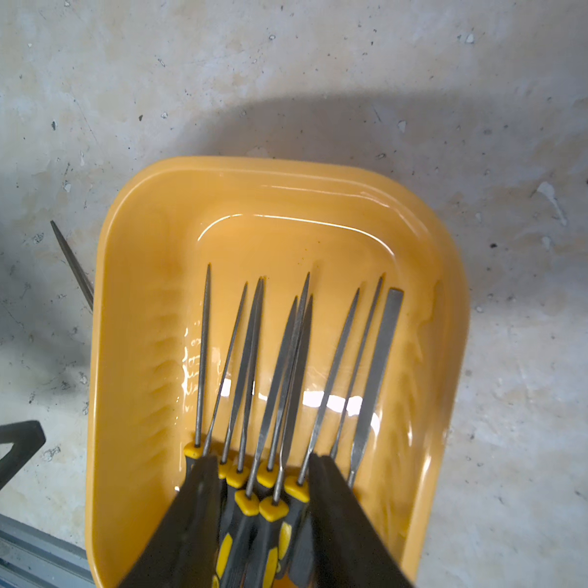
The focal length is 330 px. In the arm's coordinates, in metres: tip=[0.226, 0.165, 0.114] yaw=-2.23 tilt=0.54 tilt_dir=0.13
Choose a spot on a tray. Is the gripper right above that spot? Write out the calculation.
Tray: pixel (273, 219)
Spot straight below the gripper: (325, 363)
Offset right in the picture ≈ -0.032 m
Offset up in the picture ≈ 0.079 m
Picture right, in the arm's axes = (cos(yaw), sin(yaw)) = (cos(-2.23), sin(-2.23)) = (-0.612, -0.790)
Picture up, in the arm's axes = (-sin(yaw), cos(yaw)) = (0.790, -0.612)
Move = offset right × picture right + offset up × picture up = -0.032 × (-0.612, -0.790) + 0.079 × (0.790, -0.612) = (0.082, -0.023) m
New position = tip + move = (0.226, 0.165) + (0.082, -0.023) = (0.308, 0.142) m
Length of the move = √(0.082² + (-0.023)²) = 0.085 m
Lined up (within 0.02 m)? 0.085 ≥ 0.02, so no
